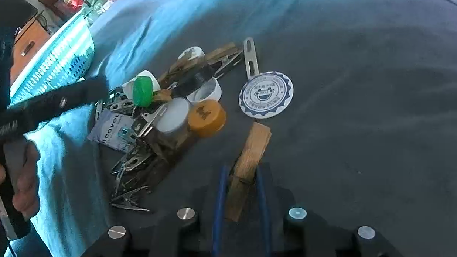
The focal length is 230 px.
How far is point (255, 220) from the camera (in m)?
0.127
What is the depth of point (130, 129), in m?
0.215
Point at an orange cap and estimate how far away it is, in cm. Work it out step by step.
Position in the image: (207, 116)
Opposite edges: (190, 128), (222, 107)
Apparent size = √((222 − 190)² + (128 − 107)²) = 38 px
Real size ≈ 3.0 cm
Distance = focal length × real size ÷ apparent size = 230 × 3.0 ÷ 38 = 18.2 cm
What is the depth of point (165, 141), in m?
0.181
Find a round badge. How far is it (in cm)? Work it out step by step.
Position in the image: (267, 93)
Opposite edges: (241, 109), (291, 81)
Apparent size = √((291 − 241)² + (109 − 81)²) = 57 px
Real size ≈ 4.6 cm
Distance = focal length × real size ÷ apparent size = 230 × 4.6 ÷ 57 = 18.6 cm
